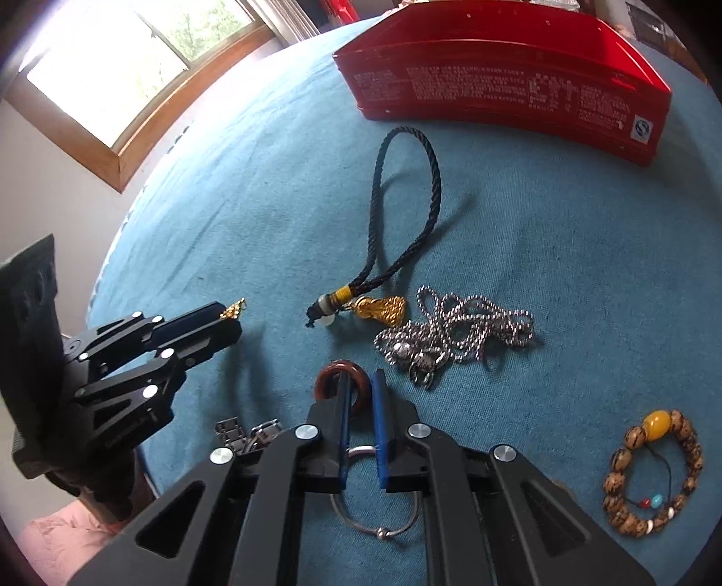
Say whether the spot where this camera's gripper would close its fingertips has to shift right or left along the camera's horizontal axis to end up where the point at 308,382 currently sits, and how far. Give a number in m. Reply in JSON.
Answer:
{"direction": "left", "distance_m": 0.028}

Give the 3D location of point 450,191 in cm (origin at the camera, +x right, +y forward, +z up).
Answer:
(5.2, 14.4, 6.7)

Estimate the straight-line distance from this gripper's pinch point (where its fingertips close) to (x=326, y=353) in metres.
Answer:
0.026

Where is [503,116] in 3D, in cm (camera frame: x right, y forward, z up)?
(9.9, 13.9, 13.2)

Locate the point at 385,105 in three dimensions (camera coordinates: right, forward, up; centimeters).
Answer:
(1.9, 17.8, 16.2)

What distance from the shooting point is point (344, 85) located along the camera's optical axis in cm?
24.4

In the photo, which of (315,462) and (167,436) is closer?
(315,462)

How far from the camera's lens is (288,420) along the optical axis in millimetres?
138

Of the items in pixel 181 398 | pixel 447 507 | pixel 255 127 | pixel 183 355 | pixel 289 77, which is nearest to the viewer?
pixel 447 507

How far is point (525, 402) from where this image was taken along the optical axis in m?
0.097

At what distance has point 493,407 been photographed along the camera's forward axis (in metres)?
0.103

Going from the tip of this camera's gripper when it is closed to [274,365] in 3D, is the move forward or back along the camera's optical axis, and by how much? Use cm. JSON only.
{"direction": "forward", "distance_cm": 2.3}

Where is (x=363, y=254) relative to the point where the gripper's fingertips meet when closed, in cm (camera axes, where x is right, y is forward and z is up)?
(0.0, 2.3, 6.6)

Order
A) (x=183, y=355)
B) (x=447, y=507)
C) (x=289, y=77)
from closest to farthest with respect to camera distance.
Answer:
(x=447, y=507) < (x=183, y=355) < (x=289, y=77)

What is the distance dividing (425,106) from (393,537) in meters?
0.271

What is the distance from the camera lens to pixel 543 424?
0.091 meters

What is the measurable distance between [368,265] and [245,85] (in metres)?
0.665

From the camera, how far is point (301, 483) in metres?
0.062

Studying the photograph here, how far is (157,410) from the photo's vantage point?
0.296 feet

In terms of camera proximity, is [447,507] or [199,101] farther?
[199,101]

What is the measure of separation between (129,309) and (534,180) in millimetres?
440

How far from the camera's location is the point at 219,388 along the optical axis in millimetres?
164

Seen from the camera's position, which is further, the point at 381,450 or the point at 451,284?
the point at 451,284

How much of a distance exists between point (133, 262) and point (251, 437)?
0.378 meters

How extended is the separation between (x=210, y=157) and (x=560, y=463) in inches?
18.79

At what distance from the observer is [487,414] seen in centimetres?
10.3

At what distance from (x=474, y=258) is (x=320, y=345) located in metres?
0.091
